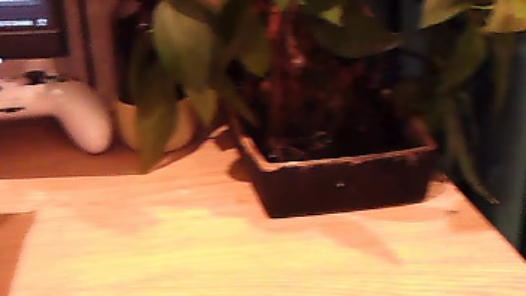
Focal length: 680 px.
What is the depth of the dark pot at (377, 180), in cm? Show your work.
True size ≈ 12.3 cm
Edges: (248, 167), (433, 170)
Size in pixels = √((433 − 248)² + (170 − 167)²) = 185 px
Depth = focal length × true size ÷ size in pixels = 680 × 12.3 ÷ 185 = 45.2 cm
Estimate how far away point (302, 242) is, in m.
0.431
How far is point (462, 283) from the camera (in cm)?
38.8
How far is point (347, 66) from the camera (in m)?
0.496
